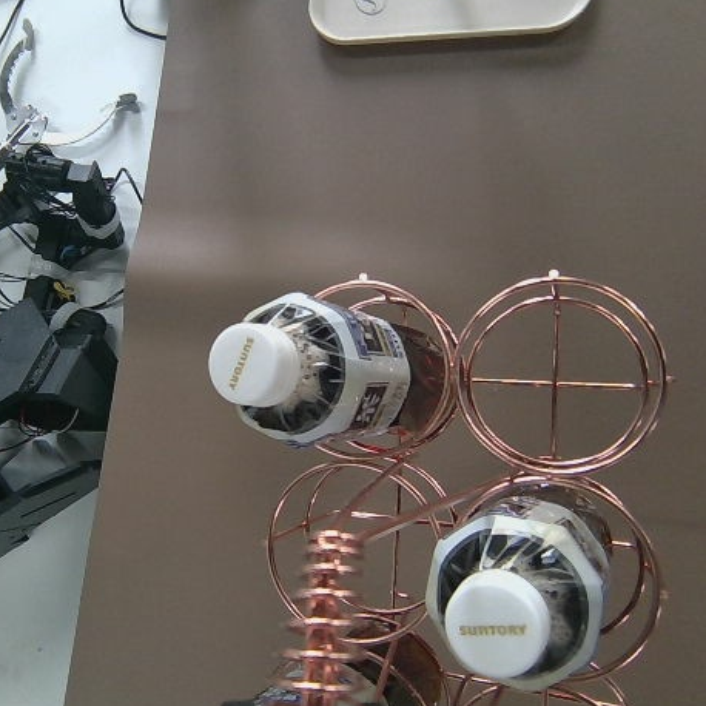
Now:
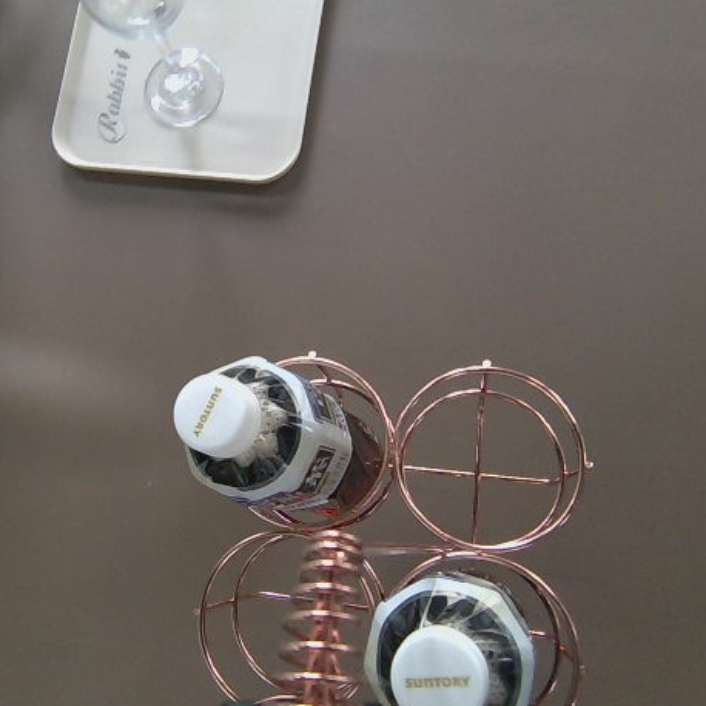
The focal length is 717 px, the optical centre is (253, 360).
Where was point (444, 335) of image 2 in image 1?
out of view
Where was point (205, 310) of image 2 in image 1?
[499, 172]
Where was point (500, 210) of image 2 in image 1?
out of view
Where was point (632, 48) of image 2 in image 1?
out of view
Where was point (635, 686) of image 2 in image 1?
out of view
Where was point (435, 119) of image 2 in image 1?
out of view
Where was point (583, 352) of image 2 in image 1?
out of view
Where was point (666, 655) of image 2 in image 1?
out of view
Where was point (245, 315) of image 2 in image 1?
[546, 172]
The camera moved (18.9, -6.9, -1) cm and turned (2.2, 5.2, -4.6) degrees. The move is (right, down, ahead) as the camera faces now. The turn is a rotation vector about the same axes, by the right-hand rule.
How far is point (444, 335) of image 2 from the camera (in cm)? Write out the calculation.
In image 1: out of view, so can't triangulate
Estimated depth ≈ 55.3 cm
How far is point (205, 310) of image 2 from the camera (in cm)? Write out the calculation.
In image 1: (499, 172)
Lens distortion: small
With the camera's turn undone = (499, 172) rotated by (-2.2, -5.2, 4.6) degrees = (439, 223)
Disparity in x = 439 - 205 = 234 px
Pixels from centre = 439 - 253 = 186 px
Depth = (focal length * move right - pixels from centre * move ahead) / disparity = (717 * 18.9 - 186 * (-1)) / 234 = (13551.3 - (-186)) / 234 = 13737.3 / 234 = 58.7 cm
